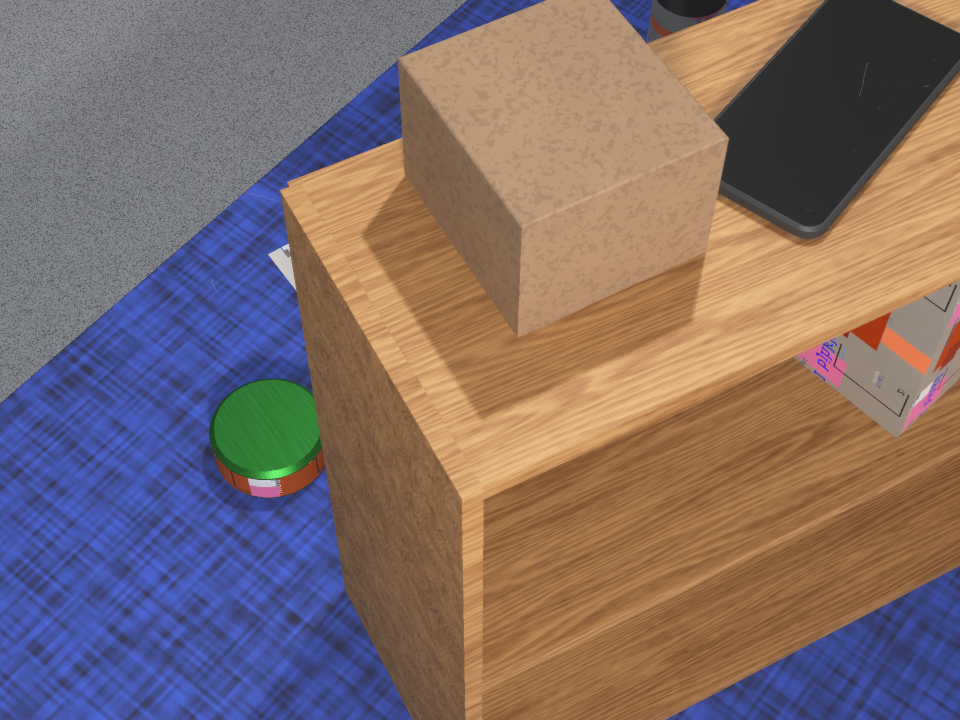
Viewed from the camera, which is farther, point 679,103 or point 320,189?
point 320,189

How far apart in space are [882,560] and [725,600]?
0.116m

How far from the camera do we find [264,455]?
3.532ft

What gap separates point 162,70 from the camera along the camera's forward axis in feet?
8.420

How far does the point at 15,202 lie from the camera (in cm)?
240.4

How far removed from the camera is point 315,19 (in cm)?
263.5

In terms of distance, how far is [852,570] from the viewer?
41.53 inches

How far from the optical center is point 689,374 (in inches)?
25.54

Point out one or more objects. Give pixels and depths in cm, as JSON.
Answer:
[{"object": "can", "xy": [267, 438], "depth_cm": 108.4}]

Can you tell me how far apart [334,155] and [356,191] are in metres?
0.586

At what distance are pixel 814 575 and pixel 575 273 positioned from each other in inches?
19.25

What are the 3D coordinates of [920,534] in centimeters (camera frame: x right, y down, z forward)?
(30.9, 12.2, 107.1)

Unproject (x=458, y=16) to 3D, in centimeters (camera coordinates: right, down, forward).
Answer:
(-1.9, -30.9, 137.4)

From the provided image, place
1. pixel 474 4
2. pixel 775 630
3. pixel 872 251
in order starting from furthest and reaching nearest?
pixel 474 4, pixel 775 630, pixel 872 251

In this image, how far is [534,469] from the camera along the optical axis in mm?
627

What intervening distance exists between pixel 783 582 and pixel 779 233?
42.1 cm

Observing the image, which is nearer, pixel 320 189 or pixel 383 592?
pixel 320 189

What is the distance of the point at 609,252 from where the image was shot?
643 millimetres
